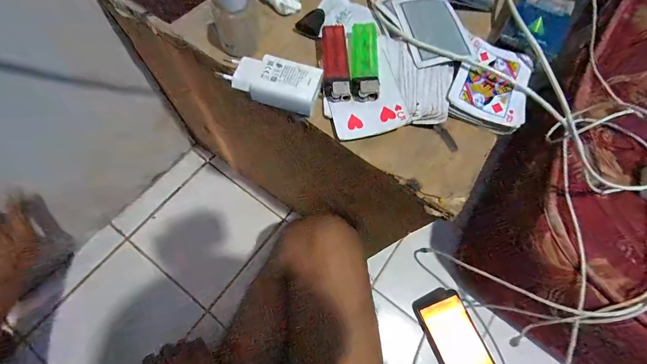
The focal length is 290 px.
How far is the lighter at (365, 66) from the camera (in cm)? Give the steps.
Edge pixels: (362, 22), (365, 101)
Actual size ≈ 7.1 cm
Apparent size = √((365 - 362)² + (101 - 22)²) = 79 px
Depth = focal length · actual size / apparent size = 290 · 7.1 / 79 = 26.1 cm
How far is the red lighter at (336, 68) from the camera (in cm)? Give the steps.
Edge pixels: (332, 25), (338, 101)
Actual size ≈ 6.9 cm
Apparent size = √((338 - 332)² + (101 - 25)²) = 76 px
Depth = focal length · actual size / apparent size = 290 · 6.9 / 76 = 26.3 cm
